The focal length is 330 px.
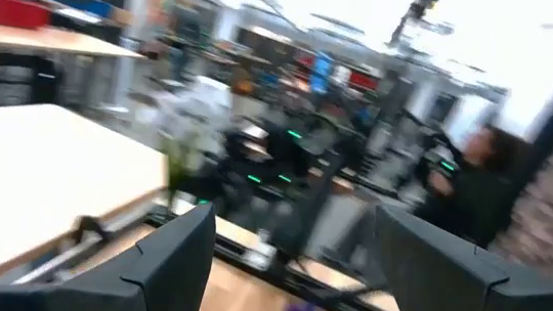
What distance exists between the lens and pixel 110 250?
0.72 meters

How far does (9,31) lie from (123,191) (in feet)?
8.16

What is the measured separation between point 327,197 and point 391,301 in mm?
363

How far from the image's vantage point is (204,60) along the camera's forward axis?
5.37 metres

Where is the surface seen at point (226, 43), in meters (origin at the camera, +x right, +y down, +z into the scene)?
(-0.785, -1.762, 5.239)

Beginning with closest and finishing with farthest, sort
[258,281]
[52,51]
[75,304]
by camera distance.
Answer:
[75,304] < [258,281] < [52,51]

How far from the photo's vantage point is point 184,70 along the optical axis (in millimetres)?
5422

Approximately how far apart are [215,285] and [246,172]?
1.160 ft

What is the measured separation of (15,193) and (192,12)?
5033 mm

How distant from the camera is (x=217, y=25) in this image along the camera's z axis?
205.99 inches

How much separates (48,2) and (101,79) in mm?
960

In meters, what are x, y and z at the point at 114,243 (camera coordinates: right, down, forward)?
(-0.374, 0.204, 0.746)

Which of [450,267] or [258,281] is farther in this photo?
[258,281]

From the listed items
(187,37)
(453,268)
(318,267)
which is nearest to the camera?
(453,268)

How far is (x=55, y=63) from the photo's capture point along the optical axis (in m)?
3.12

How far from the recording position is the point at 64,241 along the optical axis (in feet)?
2.38

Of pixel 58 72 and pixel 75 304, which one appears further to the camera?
pixel 58 72

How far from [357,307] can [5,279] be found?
2.481ft

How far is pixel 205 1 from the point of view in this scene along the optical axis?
517.5 cm

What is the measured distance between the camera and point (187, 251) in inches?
2.98

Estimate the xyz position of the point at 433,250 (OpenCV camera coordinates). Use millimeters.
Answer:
(35, 21, 75)

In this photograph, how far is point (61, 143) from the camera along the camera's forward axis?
3.654 ft

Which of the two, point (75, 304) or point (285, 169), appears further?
point (285, 169)
